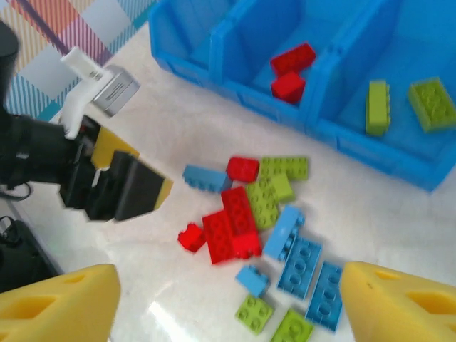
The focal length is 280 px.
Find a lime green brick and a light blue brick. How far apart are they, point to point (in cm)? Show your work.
Lime green brick: at (255, 311), depth ≈ 30.5 cm
Light blue brick: at (286, 231), depth ≈ 31.9 cm
Difference in the image plane ≈ 9.3 cm
Depth difference = 31.9 − 30.5 = 1.4 cm
Distance = √(difference in the image plane² + depth difference²) = √(9.3² + 1.4²) = 9.4 cm
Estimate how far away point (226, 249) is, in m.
0.340
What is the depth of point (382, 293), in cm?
7.0
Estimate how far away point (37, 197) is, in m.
0.501
